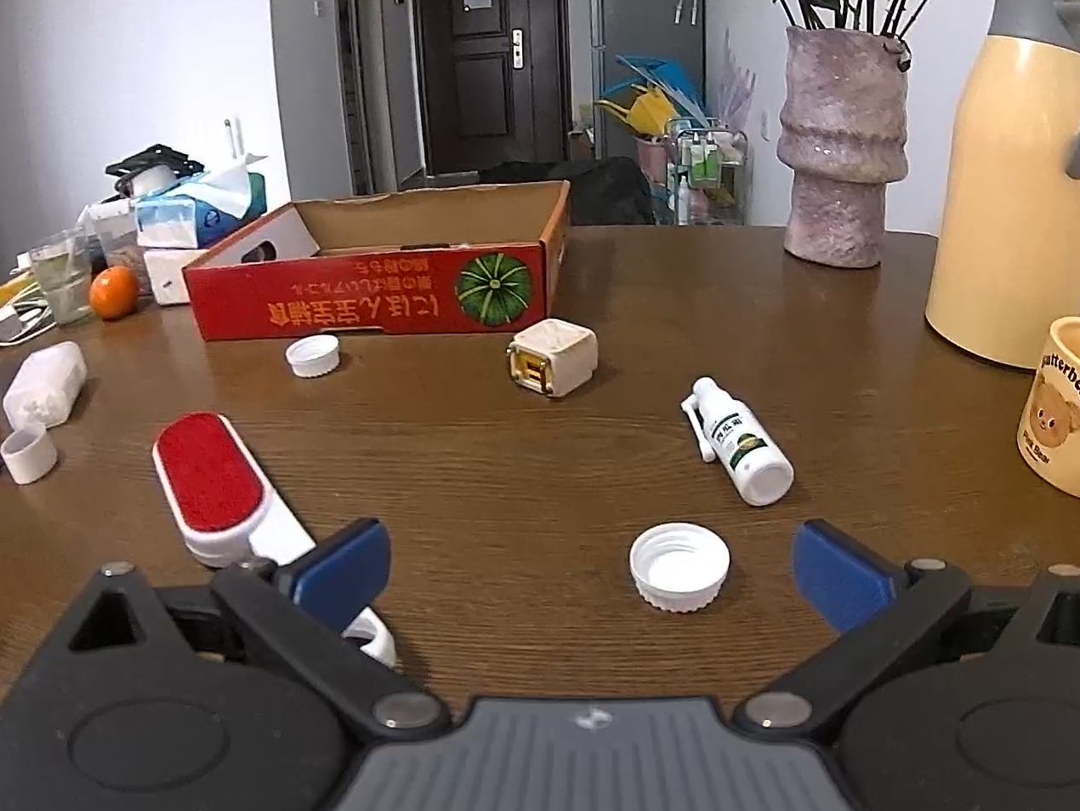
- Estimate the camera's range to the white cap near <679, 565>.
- 0.260 m
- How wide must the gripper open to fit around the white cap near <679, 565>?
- 0.041 m
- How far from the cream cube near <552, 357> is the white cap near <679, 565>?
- 0.168 m
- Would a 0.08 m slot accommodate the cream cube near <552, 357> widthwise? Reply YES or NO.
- YES
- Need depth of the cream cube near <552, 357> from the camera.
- 0.385 m
